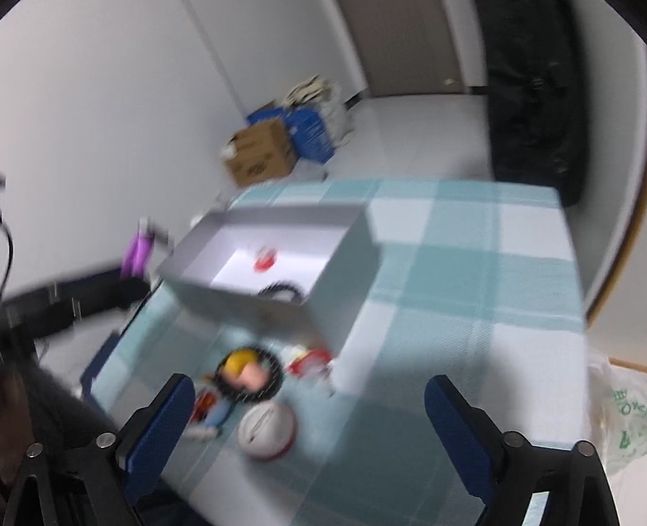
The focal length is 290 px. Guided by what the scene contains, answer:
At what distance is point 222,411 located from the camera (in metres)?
0.181

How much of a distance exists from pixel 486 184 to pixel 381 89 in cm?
241.3

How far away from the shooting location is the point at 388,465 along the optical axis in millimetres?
130

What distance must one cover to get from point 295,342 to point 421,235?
0.489 feet

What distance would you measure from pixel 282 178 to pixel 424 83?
1705 millimetres

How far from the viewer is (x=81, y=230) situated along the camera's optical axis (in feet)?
2.495

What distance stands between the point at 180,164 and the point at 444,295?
118.7cm

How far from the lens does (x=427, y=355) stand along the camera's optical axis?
17.4 cm

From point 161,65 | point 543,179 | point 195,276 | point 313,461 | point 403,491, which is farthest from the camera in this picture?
point 161,65

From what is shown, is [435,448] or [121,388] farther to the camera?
[121,388]

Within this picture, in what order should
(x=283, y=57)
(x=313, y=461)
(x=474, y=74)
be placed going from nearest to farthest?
(x=313, y=461), (x=283, y=57), (x=474, y=74)

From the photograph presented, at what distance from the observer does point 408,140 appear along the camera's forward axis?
4.676 ft

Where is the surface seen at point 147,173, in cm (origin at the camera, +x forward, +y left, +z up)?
(95.5, 67.4, 36.5)

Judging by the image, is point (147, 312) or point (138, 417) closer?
point (138, 417)

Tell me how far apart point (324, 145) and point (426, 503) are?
1523 mm

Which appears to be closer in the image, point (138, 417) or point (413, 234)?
point (138, 417)

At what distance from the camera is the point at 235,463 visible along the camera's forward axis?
153mm

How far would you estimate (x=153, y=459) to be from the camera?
5.8cm

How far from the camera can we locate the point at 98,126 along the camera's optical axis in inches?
28.88

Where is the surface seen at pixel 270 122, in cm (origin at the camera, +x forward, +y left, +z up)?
(115.7, 22.4, 61.6)

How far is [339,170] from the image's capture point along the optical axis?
136.4cm

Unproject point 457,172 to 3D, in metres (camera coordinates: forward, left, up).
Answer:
(1.086, -0.554, 0.387)

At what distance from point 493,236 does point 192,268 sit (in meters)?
0.296
